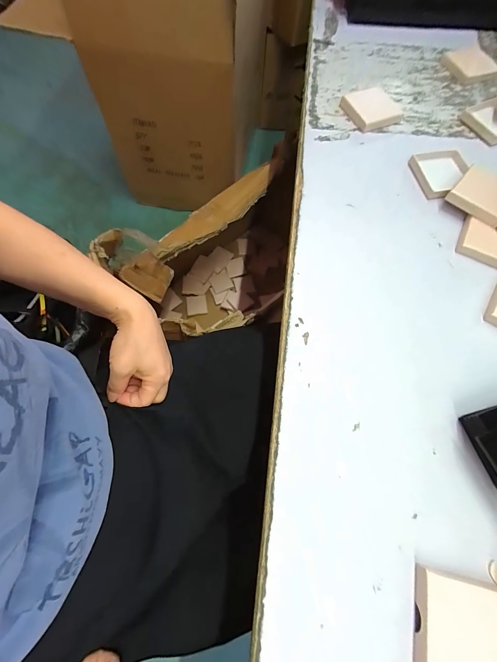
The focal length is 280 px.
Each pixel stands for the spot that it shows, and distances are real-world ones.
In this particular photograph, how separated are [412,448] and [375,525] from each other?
0.279ft

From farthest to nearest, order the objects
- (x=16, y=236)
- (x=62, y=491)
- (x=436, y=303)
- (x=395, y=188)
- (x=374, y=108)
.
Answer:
(x=374, y=108), (x=395, y=188), (x=436, y=303), (x=16, y=236), (x=62, y=491)

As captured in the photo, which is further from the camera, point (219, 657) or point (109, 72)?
point (109, 72)

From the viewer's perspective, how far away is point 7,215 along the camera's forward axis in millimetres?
268

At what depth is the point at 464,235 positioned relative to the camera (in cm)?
37.2

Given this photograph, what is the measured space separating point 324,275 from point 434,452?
222 millimetres

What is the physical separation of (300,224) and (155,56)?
0.895m

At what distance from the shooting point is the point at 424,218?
0.398 meters

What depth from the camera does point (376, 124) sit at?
0.448m

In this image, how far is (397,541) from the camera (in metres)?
0.270

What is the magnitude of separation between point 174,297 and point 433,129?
0.902m

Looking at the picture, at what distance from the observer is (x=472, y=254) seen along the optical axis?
1.195 feet

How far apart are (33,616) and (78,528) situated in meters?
0.054

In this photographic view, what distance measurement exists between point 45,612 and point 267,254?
1109 mm

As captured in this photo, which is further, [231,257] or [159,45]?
[231,257]

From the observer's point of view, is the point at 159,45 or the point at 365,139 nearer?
the point at 365,139

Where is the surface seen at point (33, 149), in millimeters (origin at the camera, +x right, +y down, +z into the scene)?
(-1069, -901, 1403)

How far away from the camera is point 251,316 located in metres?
0.572

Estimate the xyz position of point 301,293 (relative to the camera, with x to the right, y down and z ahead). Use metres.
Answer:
(0.064, -0.046, 0.345)

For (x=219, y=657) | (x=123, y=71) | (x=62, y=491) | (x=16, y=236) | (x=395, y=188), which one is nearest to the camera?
(x=62, y=491)

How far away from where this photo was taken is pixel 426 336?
1.113 ft

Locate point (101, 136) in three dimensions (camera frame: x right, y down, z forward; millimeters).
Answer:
(-818, -1085, 1576)

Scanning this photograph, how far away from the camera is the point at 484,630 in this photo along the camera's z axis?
8.86 inches
